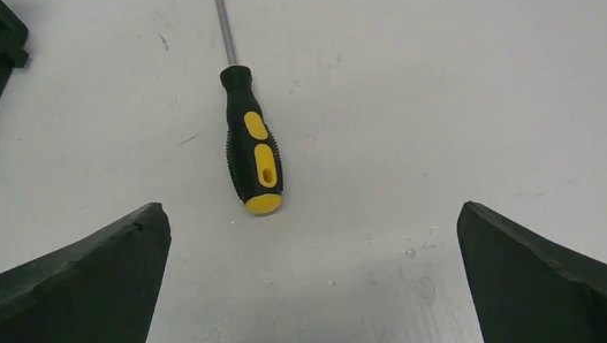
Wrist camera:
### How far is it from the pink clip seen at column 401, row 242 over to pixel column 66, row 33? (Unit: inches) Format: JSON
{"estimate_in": null}

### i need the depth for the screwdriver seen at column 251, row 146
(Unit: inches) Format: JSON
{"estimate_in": 9.5}

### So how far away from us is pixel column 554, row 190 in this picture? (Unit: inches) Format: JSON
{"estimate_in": 9.7}

